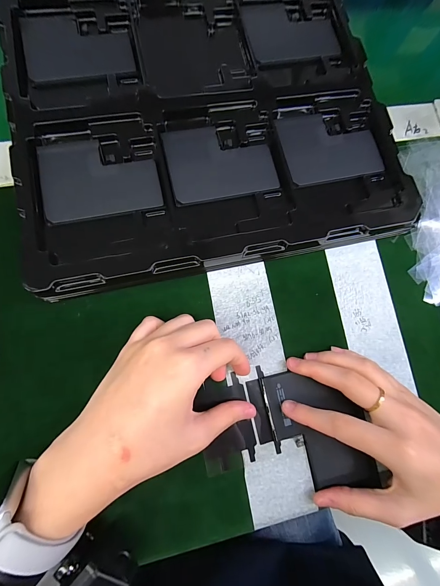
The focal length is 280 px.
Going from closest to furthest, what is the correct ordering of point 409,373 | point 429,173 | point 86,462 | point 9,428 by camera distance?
point 86,462 < point 9,428 < point 409,373 < point 429,173

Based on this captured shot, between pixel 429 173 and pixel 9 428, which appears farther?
pixel 429 173

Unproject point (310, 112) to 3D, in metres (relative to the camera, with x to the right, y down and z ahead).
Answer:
(0.084, -0.168, 0.258)

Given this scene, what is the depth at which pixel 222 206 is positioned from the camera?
235mm

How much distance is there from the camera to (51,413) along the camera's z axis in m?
0.211

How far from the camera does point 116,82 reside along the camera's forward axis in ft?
0.804

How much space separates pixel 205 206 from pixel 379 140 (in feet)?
0.570

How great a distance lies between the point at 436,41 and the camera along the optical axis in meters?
0.453

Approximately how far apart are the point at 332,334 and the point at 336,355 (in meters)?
0.026

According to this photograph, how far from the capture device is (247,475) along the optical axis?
8.40 inches

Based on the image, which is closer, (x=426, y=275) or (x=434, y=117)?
(x=426, y=275)

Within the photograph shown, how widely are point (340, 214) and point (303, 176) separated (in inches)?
1.80

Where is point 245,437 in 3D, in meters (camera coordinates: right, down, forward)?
(0.020, 0.113, 0.218)

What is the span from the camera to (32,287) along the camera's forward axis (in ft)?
0.636

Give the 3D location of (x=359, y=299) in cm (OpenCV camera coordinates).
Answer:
(12.4, 0.6, 24.7)

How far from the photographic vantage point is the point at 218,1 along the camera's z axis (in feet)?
0.888

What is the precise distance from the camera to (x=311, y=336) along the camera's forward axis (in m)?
0.235

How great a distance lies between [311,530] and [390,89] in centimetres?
74.1

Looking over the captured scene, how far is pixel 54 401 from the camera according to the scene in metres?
0.213

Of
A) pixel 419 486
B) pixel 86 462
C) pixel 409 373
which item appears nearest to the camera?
pixel 86 462

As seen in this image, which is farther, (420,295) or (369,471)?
(420,295)

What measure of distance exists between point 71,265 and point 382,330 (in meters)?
0.260

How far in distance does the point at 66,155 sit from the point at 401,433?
322mm
